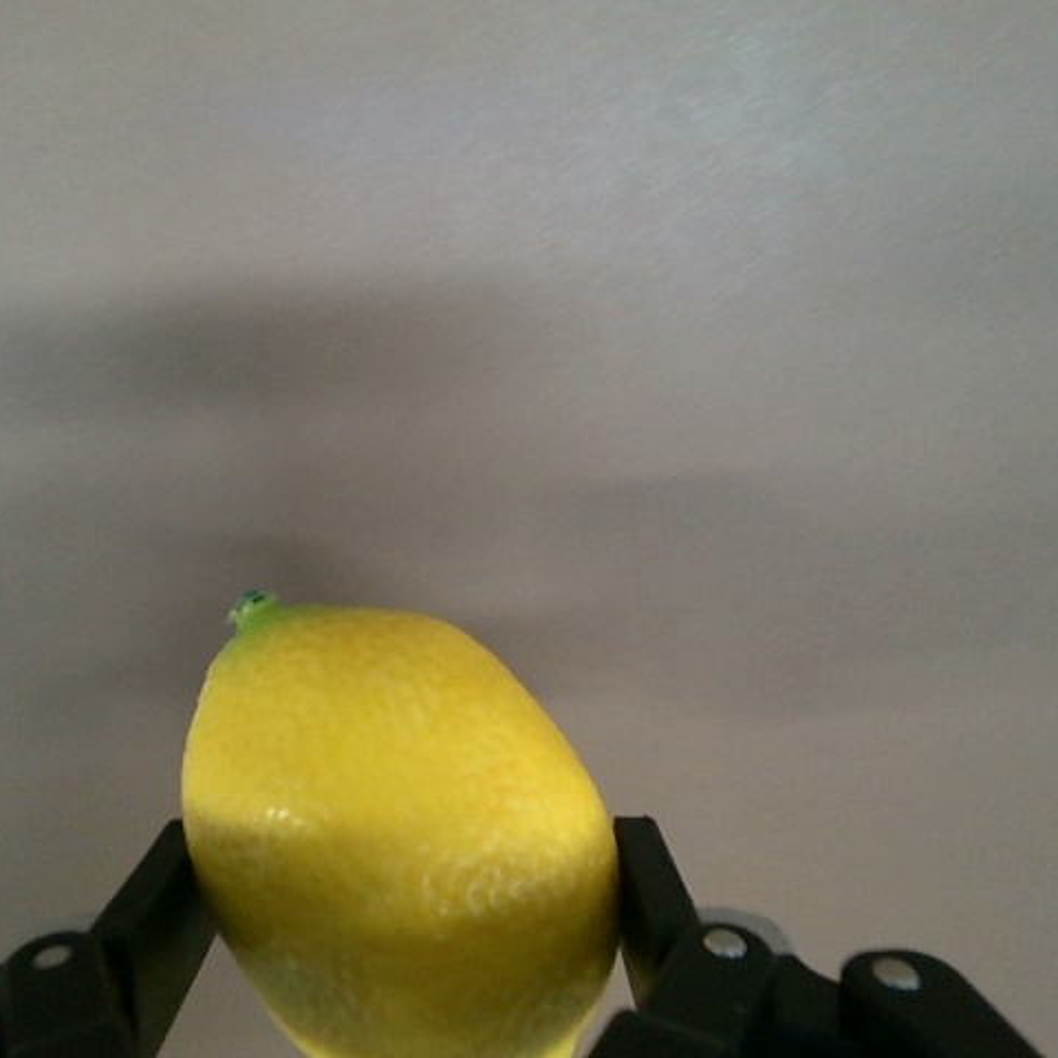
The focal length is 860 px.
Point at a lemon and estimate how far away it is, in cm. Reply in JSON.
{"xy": [400, 827], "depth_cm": 10.9}
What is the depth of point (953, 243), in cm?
19.1
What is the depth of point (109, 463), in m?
0.214
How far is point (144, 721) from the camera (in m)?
0.238
